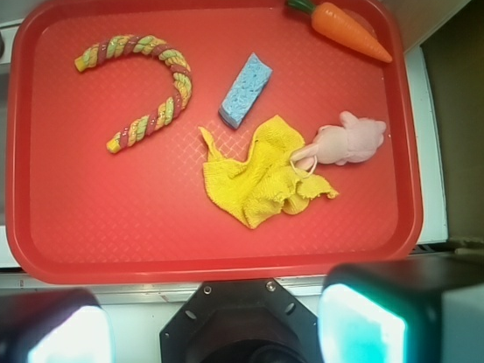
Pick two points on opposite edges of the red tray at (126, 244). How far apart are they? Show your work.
Physical span ≈ 40.9 cm
Edges: (8, 136), (413, 136)
Apparent span = 413 − 8 = 405 px
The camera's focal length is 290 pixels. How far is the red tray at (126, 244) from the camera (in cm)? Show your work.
Distance = focal length × physical span / apparent span = 290 × 40.9 / 405 = 29.3 cm
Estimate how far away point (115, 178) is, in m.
0.290
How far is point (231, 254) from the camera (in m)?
0.287
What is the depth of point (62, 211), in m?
0.288
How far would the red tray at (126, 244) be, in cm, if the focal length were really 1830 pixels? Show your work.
Distance = focal length × physical span / apparent span = 1830 × 40.9 / 405 = 184.8 cm
